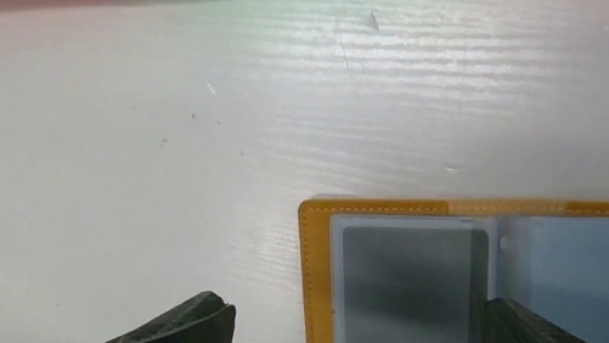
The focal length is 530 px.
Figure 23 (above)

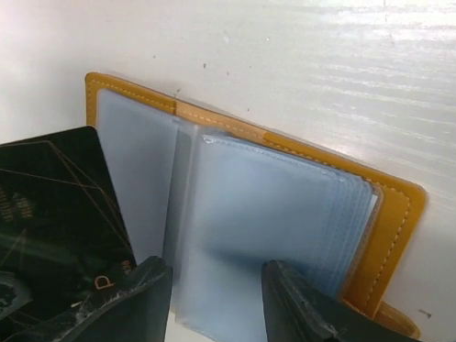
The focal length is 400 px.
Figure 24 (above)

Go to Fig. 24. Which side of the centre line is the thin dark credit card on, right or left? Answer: Left
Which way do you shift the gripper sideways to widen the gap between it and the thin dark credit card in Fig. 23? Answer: Left
